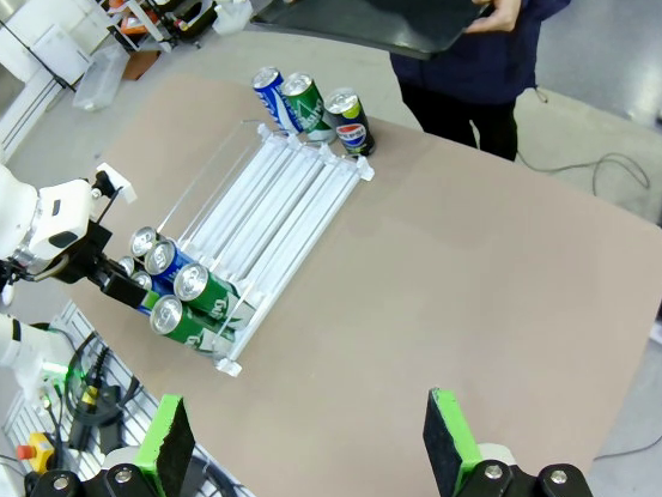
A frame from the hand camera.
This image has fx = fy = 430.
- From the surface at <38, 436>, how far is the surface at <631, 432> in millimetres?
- 1705 mm.
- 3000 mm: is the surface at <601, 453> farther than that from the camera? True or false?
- False.
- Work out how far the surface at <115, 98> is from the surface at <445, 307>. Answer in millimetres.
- 3268 mm.
